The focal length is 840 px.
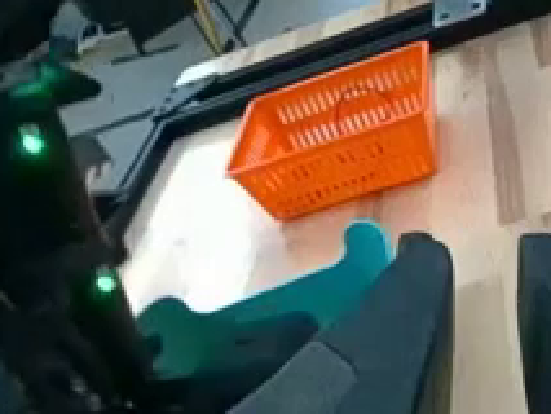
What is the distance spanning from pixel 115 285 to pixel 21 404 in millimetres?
61

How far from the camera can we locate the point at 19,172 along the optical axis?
305mm

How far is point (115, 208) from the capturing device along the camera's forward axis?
0.727m

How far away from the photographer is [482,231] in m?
0.503

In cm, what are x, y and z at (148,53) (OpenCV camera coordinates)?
(-59.9, -75.4, 415.7)

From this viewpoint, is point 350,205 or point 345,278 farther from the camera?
point 350,205

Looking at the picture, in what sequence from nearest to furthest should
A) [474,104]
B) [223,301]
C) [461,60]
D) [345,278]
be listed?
[345,278]
[223,301]
[474,104]
[461,60]

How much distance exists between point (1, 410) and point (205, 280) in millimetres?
332

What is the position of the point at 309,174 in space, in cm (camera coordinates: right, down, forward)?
(2.5, -2.3, 58.8)

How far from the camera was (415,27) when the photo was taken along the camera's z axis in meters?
0.787

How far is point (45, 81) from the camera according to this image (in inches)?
12.55

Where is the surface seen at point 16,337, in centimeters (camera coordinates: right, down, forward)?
(-8.5, 4.3, 30.4)

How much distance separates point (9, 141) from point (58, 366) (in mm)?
78

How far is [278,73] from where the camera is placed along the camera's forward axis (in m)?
0.845

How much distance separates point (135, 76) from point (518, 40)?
3412mm

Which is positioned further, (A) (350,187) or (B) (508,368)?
(A) (350,187)

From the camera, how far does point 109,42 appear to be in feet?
14.828

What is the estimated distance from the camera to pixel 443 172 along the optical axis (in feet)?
1.891

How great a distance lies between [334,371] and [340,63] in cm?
73.4

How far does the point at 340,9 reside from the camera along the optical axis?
337.3cm

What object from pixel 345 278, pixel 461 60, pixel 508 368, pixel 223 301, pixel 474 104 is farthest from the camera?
pixel 461 60

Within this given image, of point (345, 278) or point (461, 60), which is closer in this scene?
point (345, 278)

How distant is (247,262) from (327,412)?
1.764 ft
